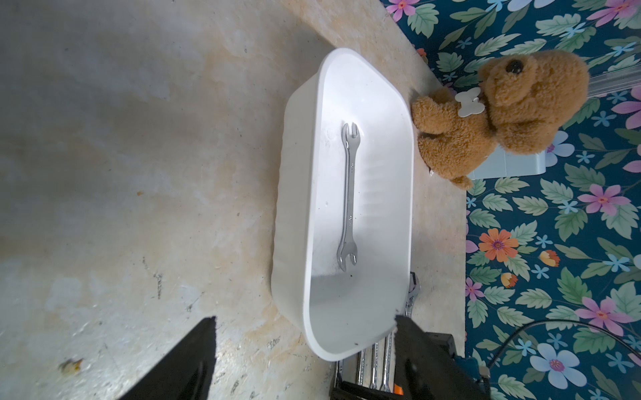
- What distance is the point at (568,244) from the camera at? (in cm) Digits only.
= 54.4
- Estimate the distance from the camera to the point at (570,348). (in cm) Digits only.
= 52.5
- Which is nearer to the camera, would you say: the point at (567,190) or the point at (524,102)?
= point at (524,102)
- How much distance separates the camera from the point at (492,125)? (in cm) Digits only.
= 37.0
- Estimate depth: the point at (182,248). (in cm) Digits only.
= 16.2
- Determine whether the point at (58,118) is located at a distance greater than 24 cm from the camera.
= no
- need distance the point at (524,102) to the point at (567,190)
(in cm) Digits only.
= 41.9
